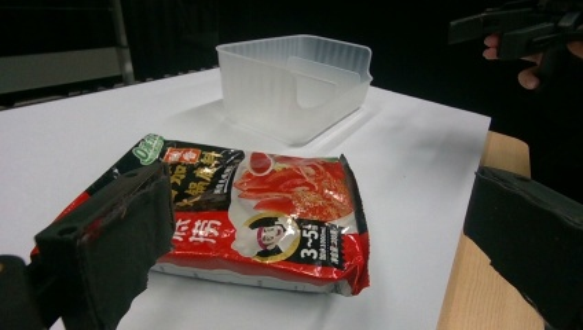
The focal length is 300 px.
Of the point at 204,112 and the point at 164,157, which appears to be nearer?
the point at 164,157

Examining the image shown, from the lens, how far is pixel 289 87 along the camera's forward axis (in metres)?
0.319

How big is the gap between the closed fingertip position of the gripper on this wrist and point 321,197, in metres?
0.104

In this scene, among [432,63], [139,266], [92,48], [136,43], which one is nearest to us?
[139,266]

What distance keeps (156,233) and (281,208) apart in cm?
12.9

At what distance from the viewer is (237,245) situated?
17.9 centimetres

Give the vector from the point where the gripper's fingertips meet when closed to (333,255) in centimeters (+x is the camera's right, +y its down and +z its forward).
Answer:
(1.5, 4.6, 6.3)

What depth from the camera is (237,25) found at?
1.427 meters

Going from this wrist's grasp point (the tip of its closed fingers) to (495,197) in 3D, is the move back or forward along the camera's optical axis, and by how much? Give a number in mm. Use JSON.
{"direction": "back", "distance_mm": 35}

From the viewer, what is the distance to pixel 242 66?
343 mm

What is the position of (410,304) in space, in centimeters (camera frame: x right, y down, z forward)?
(7.9, 9.2, 19.6)

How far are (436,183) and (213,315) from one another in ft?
0.864

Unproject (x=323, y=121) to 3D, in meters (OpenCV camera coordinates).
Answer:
(0.041, -0.056, 0.380)

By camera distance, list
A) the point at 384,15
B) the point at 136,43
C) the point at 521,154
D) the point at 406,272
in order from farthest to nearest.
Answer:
the point at 136,43 → the point at 384,15 → the point at 521,154 → the point at 406,272

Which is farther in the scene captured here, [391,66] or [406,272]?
[391,66]

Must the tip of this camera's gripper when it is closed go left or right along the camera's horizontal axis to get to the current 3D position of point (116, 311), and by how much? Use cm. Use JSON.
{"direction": "left", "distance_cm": 4.7}

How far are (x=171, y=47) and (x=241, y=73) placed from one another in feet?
8.118

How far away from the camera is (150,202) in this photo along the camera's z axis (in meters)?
0.076

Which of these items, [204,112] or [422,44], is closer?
[204,112]

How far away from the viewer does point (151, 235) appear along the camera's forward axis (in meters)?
0.076

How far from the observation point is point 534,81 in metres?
0.315

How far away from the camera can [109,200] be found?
0.215 ft

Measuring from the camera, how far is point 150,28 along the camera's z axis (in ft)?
7.442

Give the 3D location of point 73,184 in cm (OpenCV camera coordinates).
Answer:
(-19.3, 1.7, 26.3)

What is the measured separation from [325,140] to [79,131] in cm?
29.2

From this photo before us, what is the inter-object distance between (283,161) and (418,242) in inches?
5.19

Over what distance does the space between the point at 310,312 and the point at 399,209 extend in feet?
0.463
